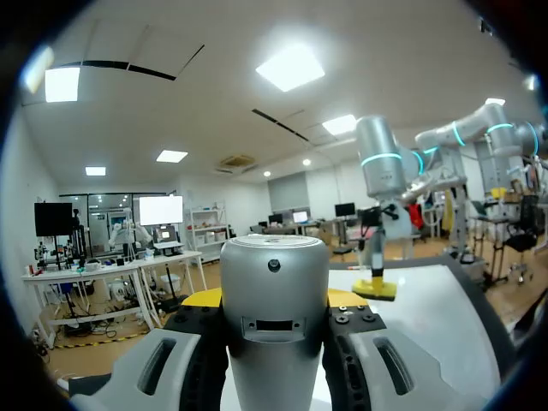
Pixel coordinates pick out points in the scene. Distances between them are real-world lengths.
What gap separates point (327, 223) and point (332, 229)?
0.285 meters

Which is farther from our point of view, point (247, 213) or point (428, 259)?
point (247, 213)

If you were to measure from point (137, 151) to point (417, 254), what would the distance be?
569.3cm

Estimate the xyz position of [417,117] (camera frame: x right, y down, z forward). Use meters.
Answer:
(2.782, -1.887, 2.456)

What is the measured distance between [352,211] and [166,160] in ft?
15.873

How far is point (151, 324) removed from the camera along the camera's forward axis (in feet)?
4.151

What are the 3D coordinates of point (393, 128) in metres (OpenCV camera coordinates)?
(2.492, -1.819, 3.043)

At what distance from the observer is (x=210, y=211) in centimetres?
483.7

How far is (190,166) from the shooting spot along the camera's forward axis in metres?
4.172

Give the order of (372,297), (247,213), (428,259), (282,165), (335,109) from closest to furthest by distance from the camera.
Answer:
1. (372,297)
2. (428,259)
3. (335,109)
4. (282,165)
5. (247,213)

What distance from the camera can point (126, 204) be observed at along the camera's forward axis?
397.0 cm

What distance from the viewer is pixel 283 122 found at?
9.392ft

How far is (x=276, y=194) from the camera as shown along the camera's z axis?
6.002m

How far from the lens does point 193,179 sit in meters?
4.803

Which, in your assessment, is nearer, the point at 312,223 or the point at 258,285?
the point at 258,285

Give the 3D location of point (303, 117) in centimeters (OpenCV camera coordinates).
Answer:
(42.7, -159.6, 276.0)

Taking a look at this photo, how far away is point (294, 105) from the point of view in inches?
93.51

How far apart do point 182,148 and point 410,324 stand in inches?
154.67

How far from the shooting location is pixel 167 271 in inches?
78.84

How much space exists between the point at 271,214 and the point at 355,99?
15.005 ft

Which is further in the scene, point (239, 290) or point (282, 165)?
point (282, 165)

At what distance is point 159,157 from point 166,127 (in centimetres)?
114.1

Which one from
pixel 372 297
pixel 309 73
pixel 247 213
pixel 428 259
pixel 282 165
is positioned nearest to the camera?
pixel 372 297
